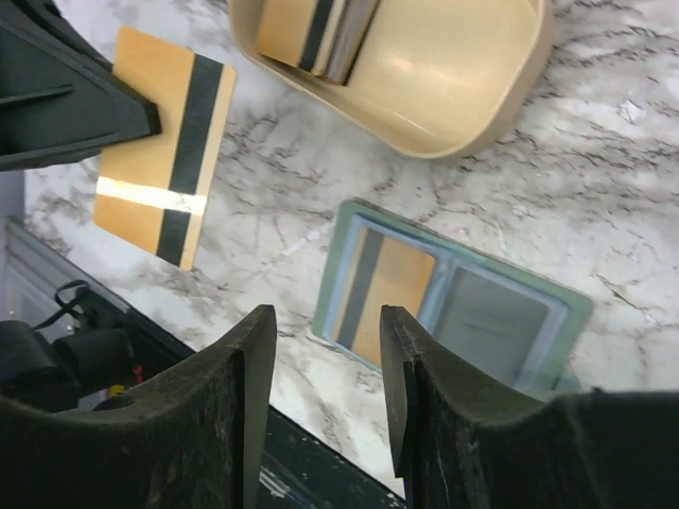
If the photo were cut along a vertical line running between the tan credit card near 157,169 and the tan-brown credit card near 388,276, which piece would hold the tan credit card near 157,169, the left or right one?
Left.

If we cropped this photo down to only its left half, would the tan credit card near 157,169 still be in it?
Yes.

